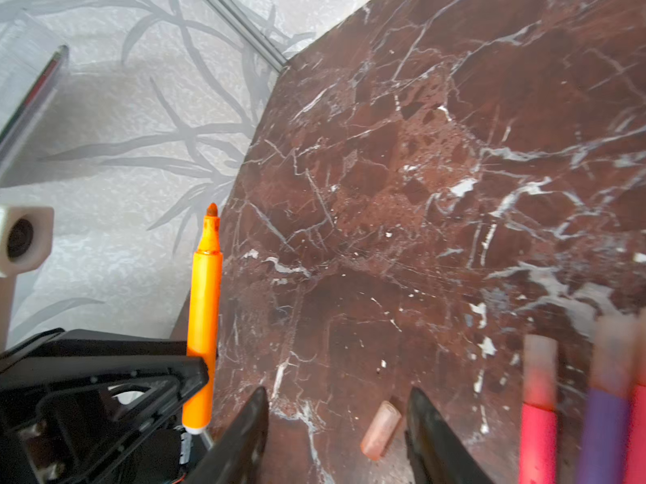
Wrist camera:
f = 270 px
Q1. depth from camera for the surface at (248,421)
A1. 7.6 centimetres.

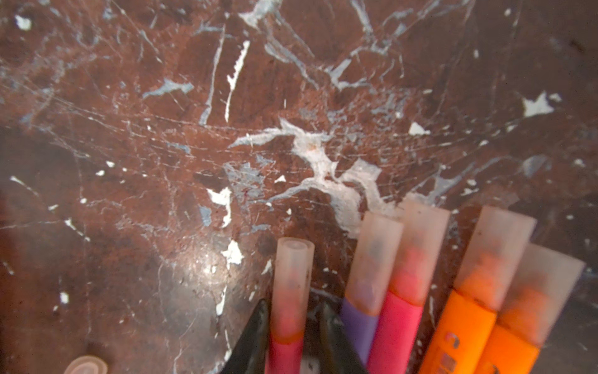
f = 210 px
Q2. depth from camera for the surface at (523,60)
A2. 8.6 centimetres.

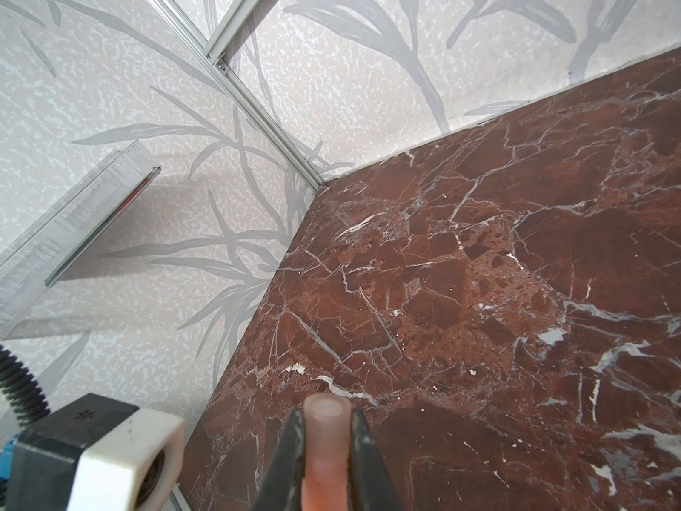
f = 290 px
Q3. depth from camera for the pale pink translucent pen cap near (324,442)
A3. 8.2 centimetres.

